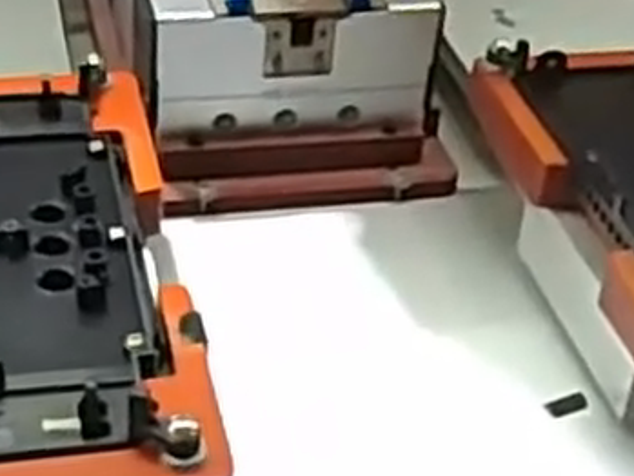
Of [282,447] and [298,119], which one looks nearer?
[282,447]

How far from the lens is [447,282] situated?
1.722 ft

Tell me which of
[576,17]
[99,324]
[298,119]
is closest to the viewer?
[99,324]

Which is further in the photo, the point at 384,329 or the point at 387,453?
the point at 384,329

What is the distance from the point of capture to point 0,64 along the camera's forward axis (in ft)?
1.88

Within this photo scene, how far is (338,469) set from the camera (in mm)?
440

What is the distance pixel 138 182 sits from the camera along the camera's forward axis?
1.487ft

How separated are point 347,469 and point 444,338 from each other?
0.08 meters

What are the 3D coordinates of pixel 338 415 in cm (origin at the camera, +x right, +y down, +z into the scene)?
(0.8, 6.2, 46.0)

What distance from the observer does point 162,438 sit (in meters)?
0.34

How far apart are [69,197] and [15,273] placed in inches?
1.60

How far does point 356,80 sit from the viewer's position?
55.8 cm

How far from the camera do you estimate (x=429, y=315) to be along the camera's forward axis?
509 mm

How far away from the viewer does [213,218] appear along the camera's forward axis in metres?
0.54

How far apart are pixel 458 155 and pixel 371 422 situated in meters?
0.17

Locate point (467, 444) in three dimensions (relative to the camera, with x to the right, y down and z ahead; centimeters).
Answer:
(5.2, 7.2, 45.9)

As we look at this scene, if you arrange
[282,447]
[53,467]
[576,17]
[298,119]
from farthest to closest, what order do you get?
[576,17] > [298,119] > [282,447] > [53,467]

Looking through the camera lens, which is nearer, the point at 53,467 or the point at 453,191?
the point at 53,467

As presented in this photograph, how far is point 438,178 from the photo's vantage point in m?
0.57

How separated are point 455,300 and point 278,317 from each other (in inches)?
2.83

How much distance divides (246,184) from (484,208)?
0.10 meters

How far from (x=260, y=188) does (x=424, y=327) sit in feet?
0.33

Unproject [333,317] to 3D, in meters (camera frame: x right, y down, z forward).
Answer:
(0.006, 0.030, 0.501)
